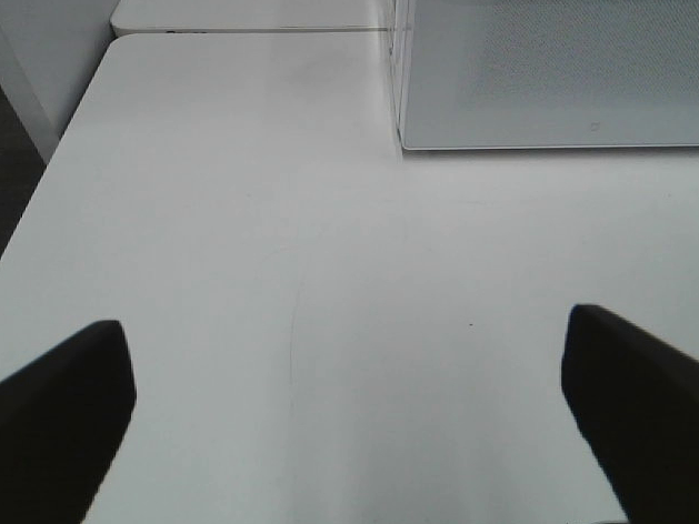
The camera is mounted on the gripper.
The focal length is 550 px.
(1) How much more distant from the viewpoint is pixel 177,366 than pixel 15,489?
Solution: 31.5 cm
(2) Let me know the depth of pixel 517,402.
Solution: 37.7 cm
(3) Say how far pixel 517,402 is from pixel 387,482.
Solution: 10.4 cm
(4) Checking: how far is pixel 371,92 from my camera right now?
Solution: 60.8 cm
